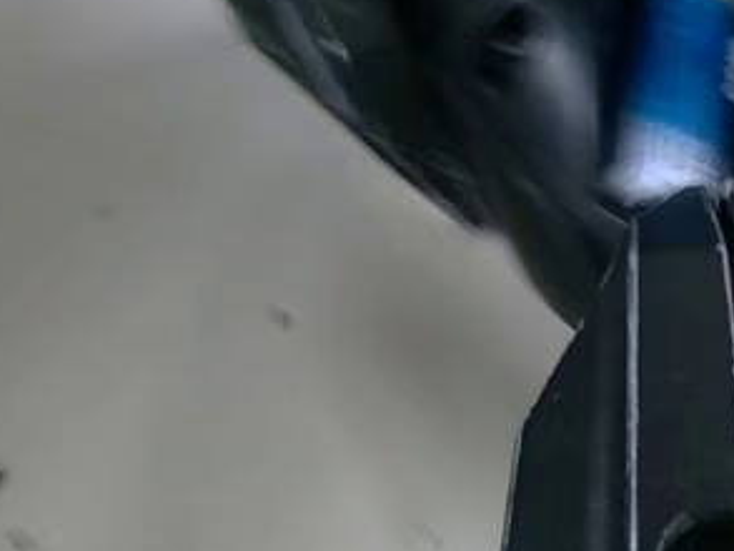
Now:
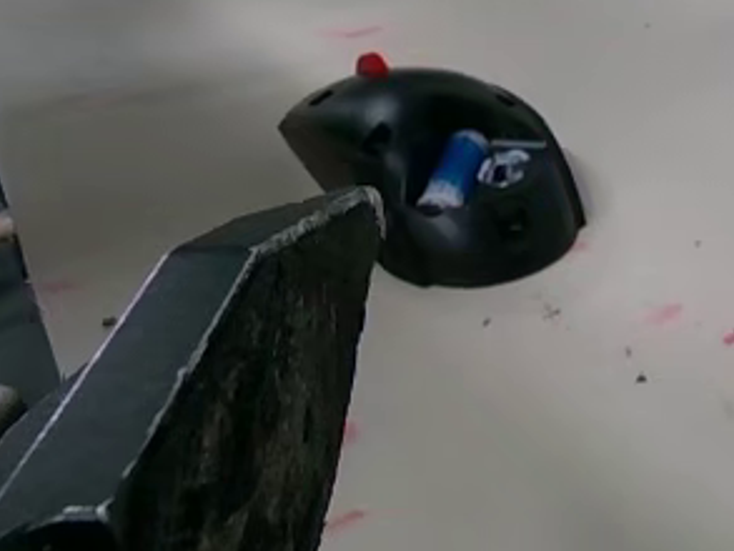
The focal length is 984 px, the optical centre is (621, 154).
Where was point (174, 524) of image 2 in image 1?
on the gripper
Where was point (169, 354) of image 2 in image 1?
on the gripper
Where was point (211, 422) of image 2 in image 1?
on the gripper
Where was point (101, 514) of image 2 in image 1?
on the gripper
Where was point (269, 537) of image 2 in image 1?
on the gripper
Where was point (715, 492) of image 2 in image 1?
out of view
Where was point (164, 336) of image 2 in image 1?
on the gripper
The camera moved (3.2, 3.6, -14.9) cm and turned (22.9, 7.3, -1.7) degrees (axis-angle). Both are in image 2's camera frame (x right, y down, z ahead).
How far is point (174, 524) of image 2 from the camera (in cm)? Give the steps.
In image 1: it moves with the camera, so can't triangulate
Depth ≈ 6.0 cm
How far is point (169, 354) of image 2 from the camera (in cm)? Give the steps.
In image 1: it moves with the camera, so can't triangulate
Depth ≈ 6.4 cm
